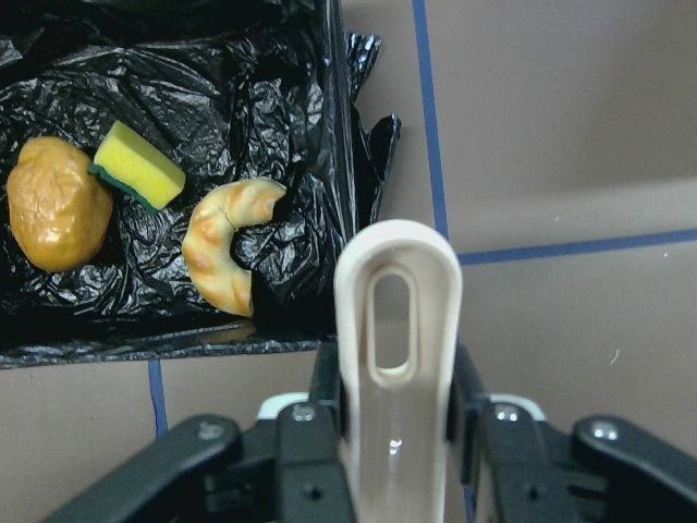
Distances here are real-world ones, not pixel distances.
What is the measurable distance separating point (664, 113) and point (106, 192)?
0.44m

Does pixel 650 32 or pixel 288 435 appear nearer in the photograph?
pixel 288 435

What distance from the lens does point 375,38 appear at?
390 mm

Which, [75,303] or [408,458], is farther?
[75,303]

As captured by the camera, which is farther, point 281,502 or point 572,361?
point 572,361

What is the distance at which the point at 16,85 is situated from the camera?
1.253ft

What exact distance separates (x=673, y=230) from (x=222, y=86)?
1.248ft

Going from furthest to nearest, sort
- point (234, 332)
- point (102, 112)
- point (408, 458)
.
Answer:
point (102, 112)
point (234, 332)
point (408, 458)

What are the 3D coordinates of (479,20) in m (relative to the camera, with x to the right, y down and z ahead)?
(0.102, -0.194, 0.406)

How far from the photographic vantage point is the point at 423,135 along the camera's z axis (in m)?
0.41

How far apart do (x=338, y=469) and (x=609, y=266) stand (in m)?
0.38

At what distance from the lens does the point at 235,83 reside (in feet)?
1.28

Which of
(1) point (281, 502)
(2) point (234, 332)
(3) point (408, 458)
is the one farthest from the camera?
(2) point (234, 332)

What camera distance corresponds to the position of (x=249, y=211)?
37.1 cm

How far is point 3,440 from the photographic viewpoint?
38.5 cm

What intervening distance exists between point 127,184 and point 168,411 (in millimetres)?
174

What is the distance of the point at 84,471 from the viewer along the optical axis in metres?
0.38

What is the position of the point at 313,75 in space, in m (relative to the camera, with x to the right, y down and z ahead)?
(-0.028, -0.128, 0.351)

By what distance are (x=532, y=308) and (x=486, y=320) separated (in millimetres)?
38

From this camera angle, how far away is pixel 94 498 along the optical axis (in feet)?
0.27

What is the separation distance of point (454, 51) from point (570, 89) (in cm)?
9.9

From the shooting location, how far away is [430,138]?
406 mm

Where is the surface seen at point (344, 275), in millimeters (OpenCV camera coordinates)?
(-2, 4, 127)
